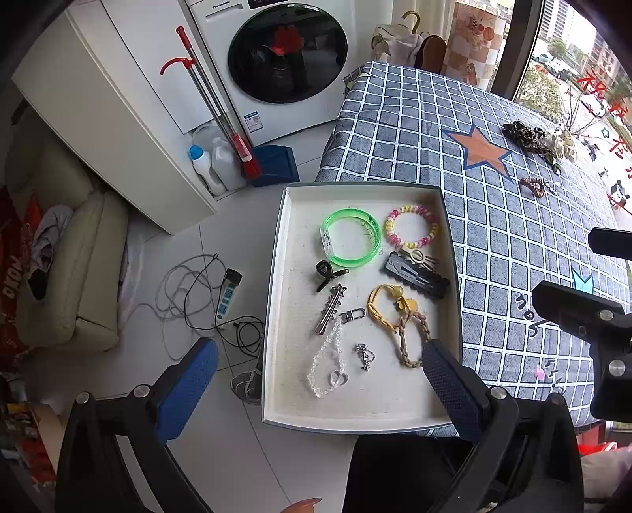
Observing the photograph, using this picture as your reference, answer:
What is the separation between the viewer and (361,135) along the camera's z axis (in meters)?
0.37

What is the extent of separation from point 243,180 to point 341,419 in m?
1.06

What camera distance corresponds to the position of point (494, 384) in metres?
0.23

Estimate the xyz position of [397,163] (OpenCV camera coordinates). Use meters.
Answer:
(0.126, -0.170, 0.349)

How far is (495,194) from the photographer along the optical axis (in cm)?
30.9

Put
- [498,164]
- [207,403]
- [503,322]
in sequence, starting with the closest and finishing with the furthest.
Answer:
1. [503,322]
2. [498,164]
3. [207,403]

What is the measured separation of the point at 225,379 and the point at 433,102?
1.07 meters

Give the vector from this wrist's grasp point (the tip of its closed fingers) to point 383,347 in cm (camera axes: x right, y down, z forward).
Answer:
(7.4, 5.3, 13.0)

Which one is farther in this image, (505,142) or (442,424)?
(505,142)

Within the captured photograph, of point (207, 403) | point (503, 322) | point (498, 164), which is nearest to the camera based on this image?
point (503, 322)

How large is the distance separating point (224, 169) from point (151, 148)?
0.38m

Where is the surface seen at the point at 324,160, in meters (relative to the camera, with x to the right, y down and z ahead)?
(0.009, -0.175, 0.365)

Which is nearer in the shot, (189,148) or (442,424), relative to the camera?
(442,424)

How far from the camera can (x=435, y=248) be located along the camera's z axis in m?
0.29

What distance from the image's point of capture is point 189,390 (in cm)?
7.6

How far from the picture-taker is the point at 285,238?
0.32 meters

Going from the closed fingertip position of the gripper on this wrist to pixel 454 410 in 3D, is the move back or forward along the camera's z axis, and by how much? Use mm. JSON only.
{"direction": "back", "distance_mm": 57}

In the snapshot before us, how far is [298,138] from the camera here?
1.14m

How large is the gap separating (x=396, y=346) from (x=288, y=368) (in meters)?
0.13

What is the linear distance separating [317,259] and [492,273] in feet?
0.79

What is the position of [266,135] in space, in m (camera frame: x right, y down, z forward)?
(-0.264, -0.673, 1.072)

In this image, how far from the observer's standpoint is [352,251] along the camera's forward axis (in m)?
0.30

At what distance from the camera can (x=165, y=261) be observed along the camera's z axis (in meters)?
1.01

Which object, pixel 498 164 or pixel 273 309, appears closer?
pixel 273 309

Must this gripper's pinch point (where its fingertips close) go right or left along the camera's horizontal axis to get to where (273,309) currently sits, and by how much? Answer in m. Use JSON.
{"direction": "left", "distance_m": 0.051}

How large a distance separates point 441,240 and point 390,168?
0.14m

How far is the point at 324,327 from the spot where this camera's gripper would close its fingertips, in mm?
142
